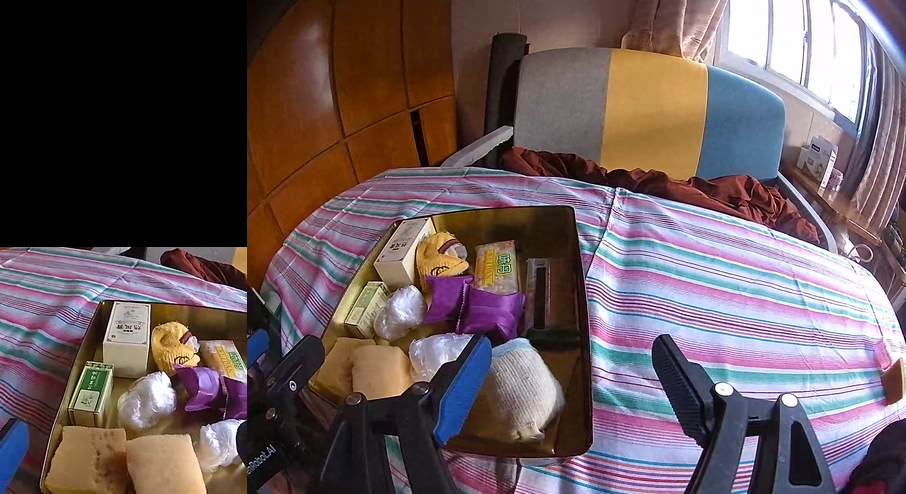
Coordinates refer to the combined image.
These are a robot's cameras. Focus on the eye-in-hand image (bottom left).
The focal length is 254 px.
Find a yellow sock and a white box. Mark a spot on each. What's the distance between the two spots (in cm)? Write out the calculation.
Yellow sock: at (173, 345), depth: about 30.0 cm
White box: at (127, 339), depth: about 28.6 cm
Gap across the image: about 5.4 cm
Depth gap = 30.0 - 28.6 = 1.4 cm
Distance = sqrt(gap across the image^2 + depth gap^2) = sqrt(5.4^2 + 1.4^2) = 5.6 cm
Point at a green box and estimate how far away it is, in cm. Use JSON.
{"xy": [91, 394], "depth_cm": 24.4}
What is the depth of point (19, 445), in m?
0.097
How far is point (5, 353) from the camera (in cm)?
33.3
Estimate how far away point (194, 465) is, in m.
0.179
